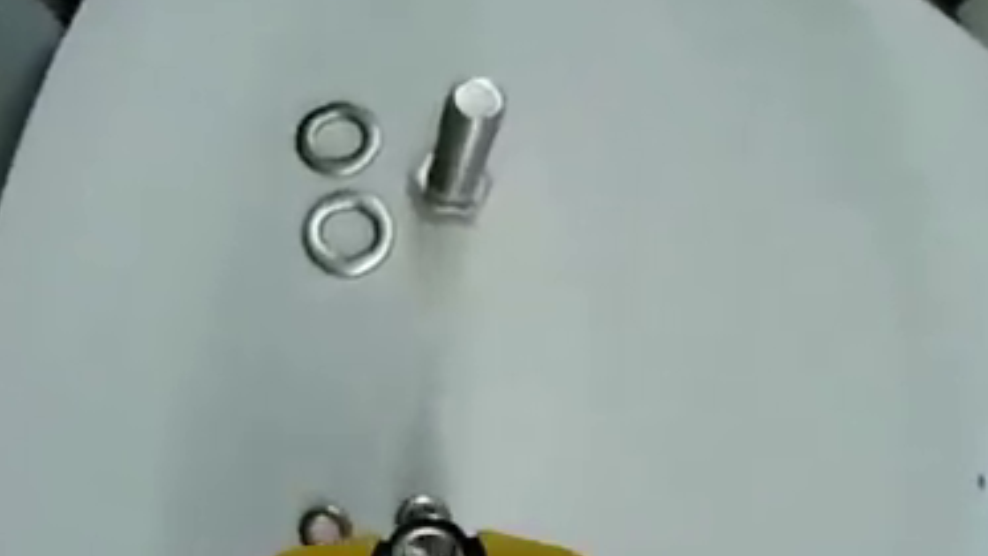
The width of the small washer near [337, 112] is 36 mm.
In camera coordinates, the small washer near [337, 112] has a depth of 239 mm.
